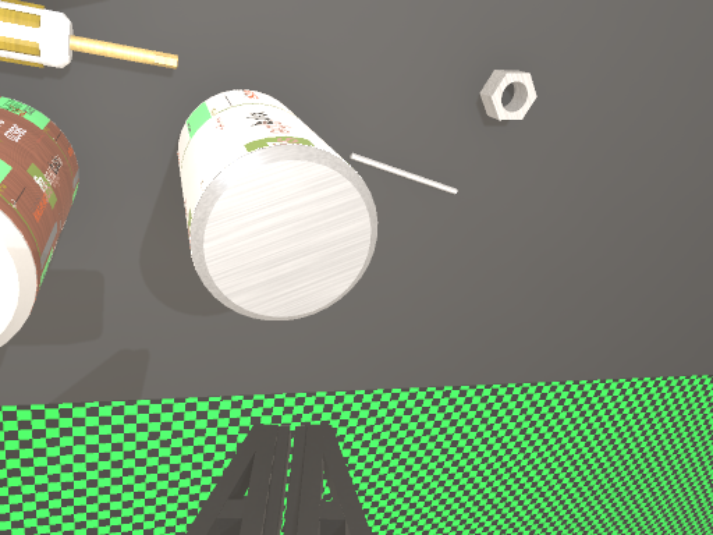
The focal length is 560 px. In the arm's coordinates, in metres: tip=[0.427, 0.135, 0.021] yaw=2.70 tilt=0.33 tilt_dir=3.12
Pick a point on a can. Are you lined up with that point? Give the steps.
Can: at (270, 209)
Where the gripper would land: (232, 237)
Error right in the image ≈ 0.013 m
Error up in the image ≈ 0.008 m
Image right, in the arm's axes = (cos(yaw), sin(yaw)) = (cos(2.70), sin(2.70)) = (-0.904, 0.427)
Image up, in the arm's axes = (-sin(yaw), cos(yaw)) = (-0.427, -0.904)
Move = error right × image right + error up × image up = 0.013 × (-0.904, 0.427) + 0.008 × (-0.427, -0.904) = (-0.015, -0.002) m
Goal = tip + move = (0.427, 0.135) + (-0.015, -0.002) = (0.412, 0.133) m
Distance to move = √((-0.015)² + (-0.002)²) = 0.015 m
Lined up (within 0.02 m)? 0.015 < 0.02, so yes
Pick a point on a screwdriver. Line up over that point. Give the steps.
Screwdriver: at (56, 41)
Where the gripper would land: (232, 237)
Error right in the image ≈ -0.056 m
Error up in the image ≈ 0.053 m
Image right, in the arm's axes = (cos(yaw), sin(yaw)) = (cos(2.70), sin(2.70)) = (-0.904, 0.427)
Image up, in the arm's axes = (-sin(yaw), cos(yaw)) = (-0.427, -0.904)
Move = error right × image right + error up × image up = -0.056 × (-0.904, 0.427) + 0.053 × (-0.427, -0.904) = (0.028, -0.072) m
Goal = tip + move = (0.427, 0.135) + (0.028, -0.072) = (0.455, 0.063) m
Distance to move = √(0.028² + (-0.072)²) = 0.077 m
Lined up before moving (within 0.02 m)? 0.077 ≥ 0.02, so no
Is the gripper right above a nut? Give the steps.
Nut: at (518, 99)
Where the gripper would land: (232, 237)
Error right in the image ≈ 0.178 m
Error up in the image ≈ 0.019 m
Image right, in the arm's axes = (cos(yaw), sin(yaw)) = (cos(2.70), sin(2.70)) = (-0.904, 0.427)
Image up, in the arm's axes = (-sin(yaw), cos(yaw)) = (-0.427, -0.904)
Move = error right × image right + error up × image up = 0.178 × (-0.904, 0.427) + 0.019 × (-0.427, -0.904) = (-0.169, 0.059) m
Goal = tip + move = (0.427, 0.135) + (-0.169, 0.059) = (0.258, 0.194) m
Distance to move = √((-0.169)² + 0.059²) = 0.179 m
Lined up (within 0.02 m)? 0.179 ≥ 0.02, so no
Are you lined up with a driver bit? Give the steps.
Driver bit: at (403, 173)
Where the gripper would land: (232, 237)
Error right in the image ≈ 0.110 m
Error up in the image ≈ -0.021 m, ignoring height (the point only appears above the landing spot because of the viewpoint)
Image right, in the arm's axes = (cos(yaw), sin(yaw)) = (cos(2.70), sin(2.70)) = (-0.904, 0.427)
Image up, in the arm's axes = (-sin(yaw), cos(yaw)) = (-0.427, -0.904)
Move = error right × image right + error up × image up = 0.110 × (-0.904, 0.427) + (-0.021) × (-0.427, -0.904) = (-0.090, 0.066) m
Goal = tip + move = (0.427, 0.135) + (-0.090, 0.066) = (0.337, 0.201) m
Distance to move = √((-0.090)² + 0.066²) = 0.112 m
Lined up (within 0.02 m)? 0.112 ≥ 0.02, so no
